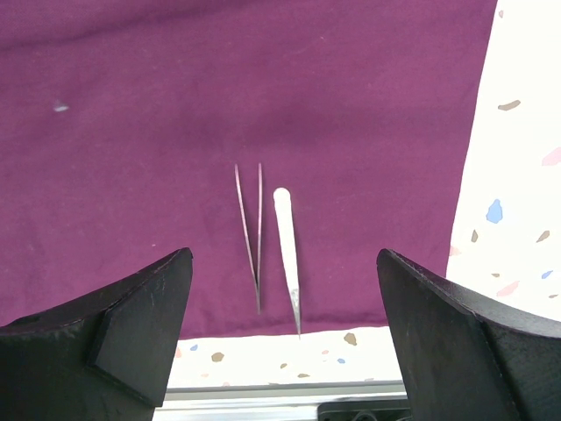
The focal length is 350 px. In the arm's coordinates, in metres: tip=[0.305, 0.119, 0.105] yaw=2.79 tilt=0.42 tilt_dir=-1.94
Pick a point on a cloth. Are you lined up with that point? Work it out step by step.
Cloth: pixel (135, 101)
Spot straight below the gripper: (285, 180)
Gap right in the image ≈ -0.090 m
Gap up in the image ≈ 0.052 m
Image right, in the arm's axes = (cos(yaw), sin(yaw)) = (cos(2.79), sin(2.79)) = (-0.939, 0.344)
Image up, in the arm's axes = (-sin(yaw), cos(yaw)) = (-0.344, -0.939)
Move = gap right × image right + gap up × image up = -0.090 × (-0.939, 0.344) + 0.052 × (-0.344, -0.939) = (0.067, -0.080) m
Goal = tip + move = (0.305, 0.119) + (0.067, -0.080) = (0.372, 0.039) m
Distance to move = √(0.067² + (-0.080)²) = 0.104 m
Lined up (within 0.02 m)? 0.104 ≥ 0.02, so no
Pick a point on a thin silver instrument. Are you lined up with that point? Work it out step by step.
Thin silver instrument: pixel (256, 271)
Spot straight below the gripper: (285, 180)
Gap right in the image ≈ -0.023 m
Gap up in the image ≈ -0.078 m
Image right, in the arm's axes = (cos(yaw), sin(yaw)) = (cos(2.79), sin(2.79)) = (-0.939, 0.344)
Image up, in the arm's axes = (-sin(yaw), cos(yaw)) = (-0.344, -0.939)
Move = gap right × image right + gap up × image up = -0.023 × (-0.939, 0.344) + (-0.078) × (-0.344, -0.939) = (0.048, 0.065) m
Goal = tip + move = (0.305, 0.119) + (0.048, 0.065) = (0.353, 0.184) m
Distance to move = √(0.048² + 0.065²) = 0.081 m
Lined up (within 0.02 m)? 0.081 ≥ 0.02, so no
